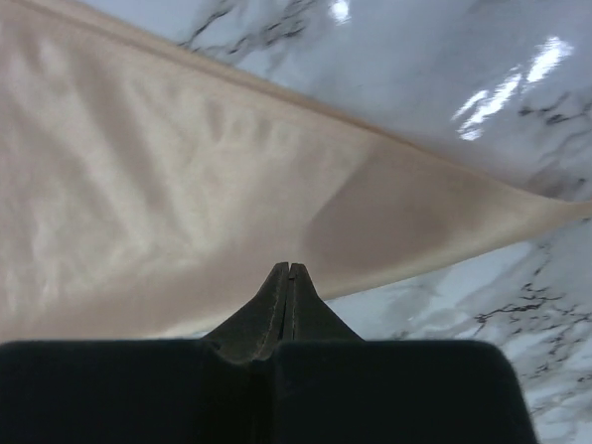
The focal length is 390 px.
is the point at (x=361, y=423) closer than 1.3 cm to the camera No.
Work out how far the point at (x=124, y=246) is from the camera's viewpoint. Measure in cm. 19.6 cm or so.
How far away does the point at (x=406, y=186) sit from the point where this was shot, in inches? I'd say 6.0 in.
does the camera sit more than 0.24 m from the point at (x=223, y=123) No.
